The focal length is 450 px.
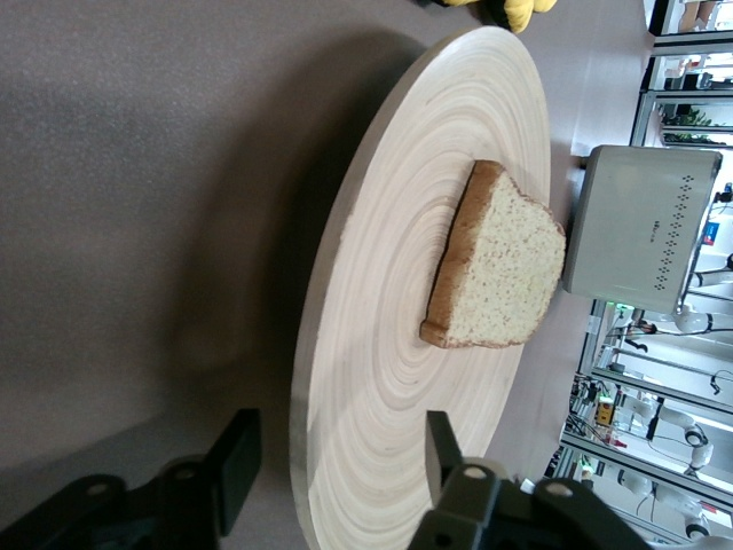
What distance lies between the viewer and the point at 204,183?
14.2 centimetres

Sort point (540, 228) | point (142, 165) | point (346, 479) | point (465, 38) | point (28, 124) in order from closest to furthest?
point (28, 124) → point (142, 165) → point (465, 38) → point (346, 479) → point (540, 228)

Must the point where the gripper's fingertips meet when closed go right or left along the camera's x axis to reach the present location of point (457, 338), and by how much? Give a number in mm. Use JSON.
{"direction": "right", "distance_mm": 65}

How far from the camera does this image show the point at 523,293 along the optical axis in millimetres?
335

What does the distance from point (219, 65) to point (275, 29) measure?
0.029 metres

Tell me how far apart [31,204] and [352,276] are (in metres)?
0.102

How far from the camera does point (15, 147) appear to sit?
9.9 centimetres

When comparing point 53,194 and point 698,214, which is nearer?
point 53,194

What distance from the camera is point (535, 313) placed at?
35.8 centimetres

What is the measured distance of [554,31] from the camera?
433 mm

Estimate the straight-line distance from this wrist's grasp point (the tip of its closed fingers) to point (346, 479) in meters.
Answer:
0.046

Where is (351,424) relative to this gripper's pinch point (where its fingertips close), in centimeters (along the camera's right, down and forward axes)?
(0.1, 0.5, 4.2)

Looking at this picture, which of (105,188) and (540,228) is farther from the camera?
(540,228)

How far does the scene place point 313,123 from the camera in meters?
0.177

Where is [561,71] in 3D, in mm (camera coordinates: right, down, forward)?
(214, -232, 491)

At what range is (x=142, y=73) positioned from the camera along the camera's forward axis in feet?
0.389

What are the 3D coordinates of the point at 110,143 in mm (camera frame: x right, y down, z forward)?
(-68, -36, 115)

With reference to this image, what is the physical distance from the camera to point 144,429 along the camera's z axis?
142 mm

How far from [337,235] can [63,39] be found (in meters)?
0.081

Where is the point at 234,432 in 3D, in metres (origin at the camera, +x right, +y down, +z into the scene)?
(-0.042, 0.048, 0.138)

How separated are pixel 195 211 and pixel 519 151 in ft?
0.777

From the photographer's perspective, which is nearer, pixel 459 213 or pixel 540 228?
pixel 459 213

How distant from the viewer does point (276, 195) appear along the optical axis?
0.169 m

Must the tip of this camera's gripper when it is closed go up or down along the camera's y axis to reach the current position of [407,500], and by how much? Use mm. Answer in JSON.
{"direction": "down", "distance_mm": 70}

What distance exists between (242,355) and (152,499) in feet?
0.217

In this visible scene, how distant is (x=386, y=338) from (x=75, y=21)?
0.180 metres

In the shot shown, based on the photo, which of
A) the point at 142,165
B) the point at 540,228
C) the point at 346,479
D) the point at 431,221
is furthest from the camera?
the point at 540,228
